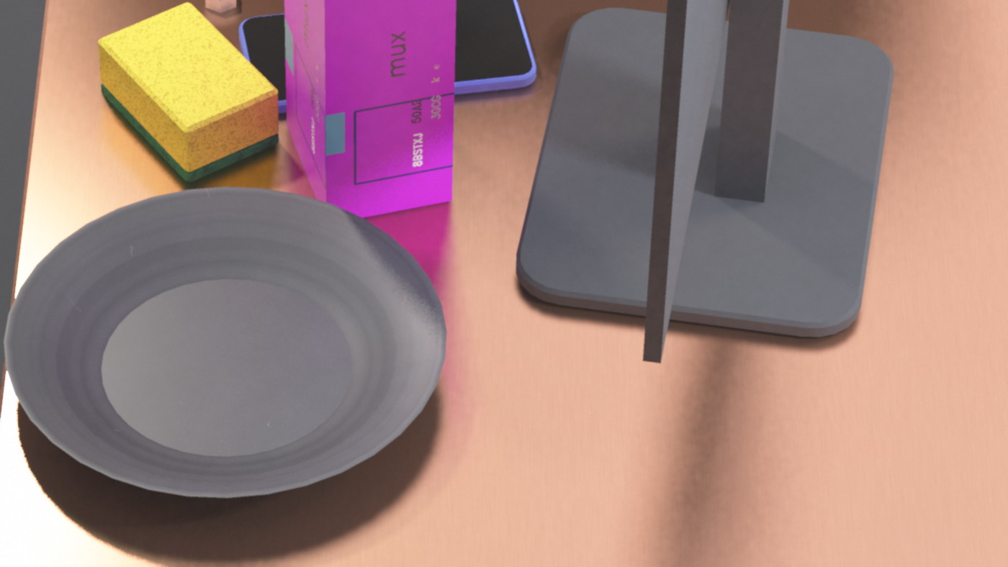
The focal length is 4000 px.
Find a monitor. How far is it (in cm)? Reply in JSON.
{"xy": [752, 176], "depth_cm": 197.7}
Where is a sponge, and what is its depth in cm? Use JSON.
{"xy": [189, 91], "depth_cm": 199.8}
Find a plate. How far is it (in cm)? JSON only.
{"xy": [225, 342], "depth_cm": 191.6}
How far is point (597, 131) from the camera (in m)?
2.023
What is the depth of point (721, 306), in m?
1.934
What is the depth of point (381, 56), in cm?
191.7
